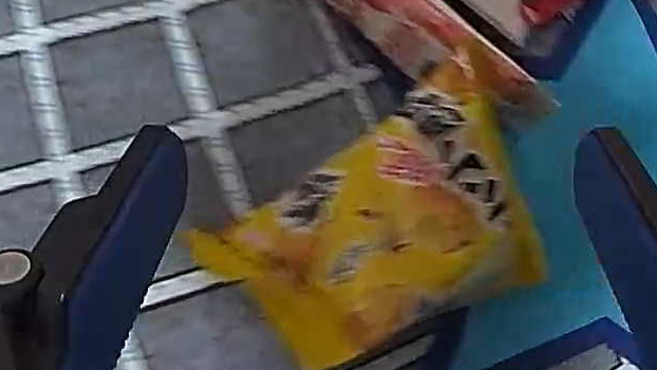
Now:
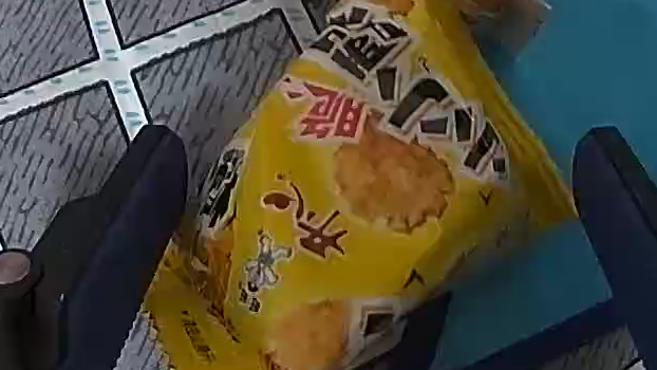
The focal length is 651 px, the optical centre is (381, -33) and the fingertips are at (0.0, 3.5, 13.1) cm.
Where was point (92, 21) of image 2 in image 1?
[187, 86]
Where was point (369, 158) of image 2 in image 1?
[438, 208]
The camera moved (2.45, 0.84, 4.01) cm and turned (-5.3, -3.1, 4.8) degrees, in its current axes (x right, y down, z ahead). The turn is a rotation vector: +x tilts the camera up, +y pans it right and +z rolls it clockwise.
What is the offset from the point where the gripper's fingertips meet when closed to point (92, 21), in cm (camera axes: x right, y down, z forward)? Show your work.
In image 1: (187, 86)
Lens distortion: too large to triangulate
Depth by eye ≈ 13.8 cm
Right of the camera ≈ -6.6 cm
Down from the camera ≈ 1.2 cm
From the fingertips = (right, down, depth) − fingertips = (-6.6, 1.2, 13.8) − (0.0, 3.5, 13.1) = (-6.6, -2.3, 0.7) cm
If I closed now, would that point be between the fingertips? no
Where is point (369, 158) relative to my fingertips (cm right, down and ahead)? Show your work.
In image 1: (438, 208)
Lens distortion: small
With the camera's turn undone = (438, 208) rotated by (5.3, 3.1, -4.8) degrees = (489, 136)
Shift in x = 489 − 369 = 120 px
Pixels from centre = 489 − 381 = 108 px
Depth = (focal length × move right − pixels from centre × move ahead) ÷ shift = (651 × 2.45 − 108 × 4.01) ÷ 120 = (1594.95 − 433.08) ÷ 120 = 1161.87 ÷ 120 = 9.7 cm
Right of the camera = (x − centre x) × depth ÷ focal length = (369 − 381) × 9.7 ÷ 651 = -0.2 cm
Down from the camera = (y − centre y) × depth ÷ focal length = (158 − (-33)) × 9.7 ÷ 651 = 2.8 cm
From the fingertips = (right, down, depth) − fingertips = (-0.2, 2.8, 9.7) − (0.0, 3.5, 13.1) = (-0.2, -0.7, -3.4) cm
If I closed now, would that point be between the fingertips? maybe
